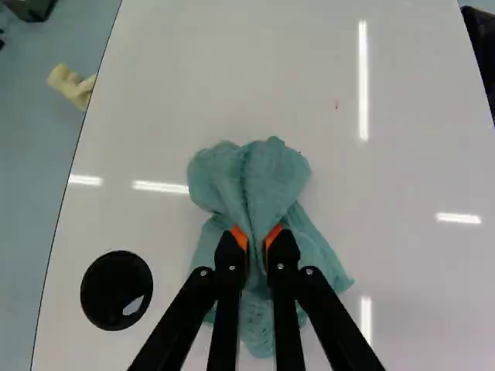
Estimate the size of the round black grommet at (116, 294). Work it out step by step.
Physical size ≈ 8.9 cm
Endpoints: (116, 251), (116, 330)
Apparent size = 330 − 251 = 79 px
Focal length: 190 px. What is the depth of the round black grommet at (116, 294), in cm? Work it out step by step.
Distance from the camera = focal length × physical size ÷ apparent size = 190 × 8.9 ÷ 79 = 21.4 cm
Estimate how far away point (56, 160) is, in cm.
105.8
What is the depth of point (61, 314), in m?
0.210
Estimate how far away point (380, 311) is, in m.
0.205
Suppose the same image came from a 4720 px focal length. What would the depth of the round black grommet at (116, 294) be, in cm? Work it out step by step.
Distance from the camera = focal length × physical size ÷ apparent size = 4720 × 8.9 ÷ 79 = 531.7 cm
